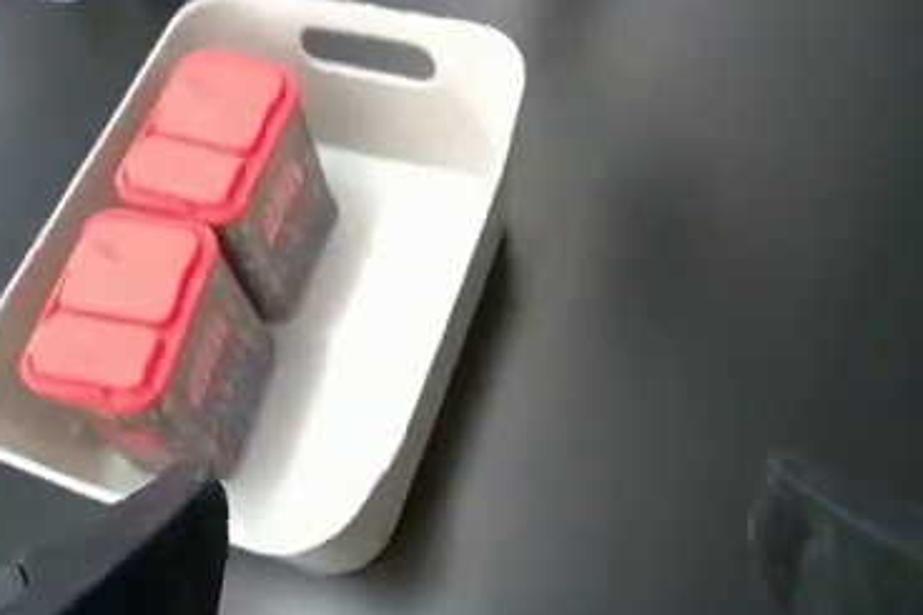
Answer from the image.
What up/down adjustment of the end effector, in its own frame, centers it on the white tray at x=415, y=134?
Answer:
up 0.027 m
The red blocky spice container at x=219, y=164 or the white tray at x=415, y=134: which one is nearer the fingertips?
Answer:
the red blocky spice container
